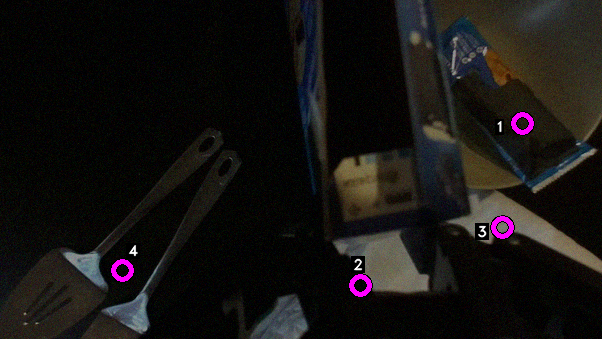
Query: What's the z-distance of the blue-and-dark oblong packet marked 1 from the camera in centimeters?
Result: 25.8cm
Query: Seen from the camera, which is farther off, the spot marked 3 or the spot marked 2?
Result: The spot marked 3
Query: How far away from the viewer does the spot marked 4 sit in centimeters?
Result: 30.3cm
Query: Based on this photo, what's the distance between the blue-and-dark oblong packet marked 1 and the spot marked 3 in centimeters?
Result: 10.2cm
